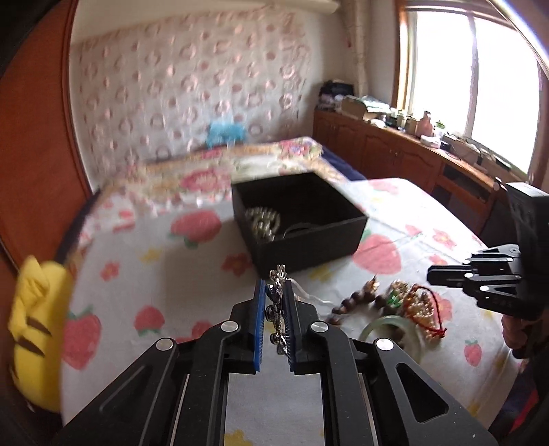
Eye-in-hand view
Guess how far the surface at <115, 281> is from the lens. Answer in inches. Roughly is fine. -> 8 in
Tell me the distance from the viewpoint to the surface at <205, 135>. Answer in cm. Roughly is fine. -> 182 cm
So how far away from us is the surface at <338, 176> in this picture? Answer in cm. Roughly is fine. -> 108 cm
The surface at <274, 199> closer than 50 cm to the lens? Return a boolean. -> True
